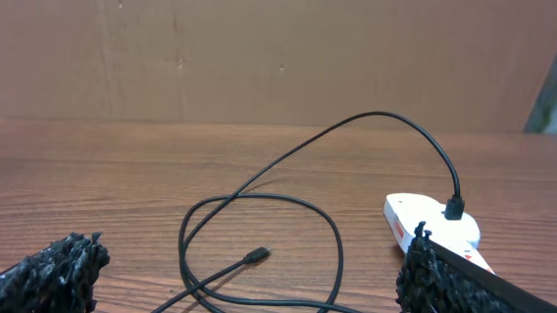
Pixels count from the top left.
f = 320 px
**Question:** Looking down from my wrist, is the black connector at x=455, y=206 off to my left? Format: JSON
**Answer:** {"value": false}

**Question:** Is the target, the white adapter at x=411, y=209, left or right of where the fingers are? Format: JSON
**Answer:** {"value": "right"}

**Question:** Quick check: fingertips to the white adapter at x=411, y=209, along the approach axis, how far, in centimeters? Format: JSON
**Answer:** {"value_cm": 19.9}

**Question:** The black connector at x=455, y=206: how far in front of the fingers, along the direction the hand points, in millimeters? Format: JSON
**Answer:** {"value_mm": 165}

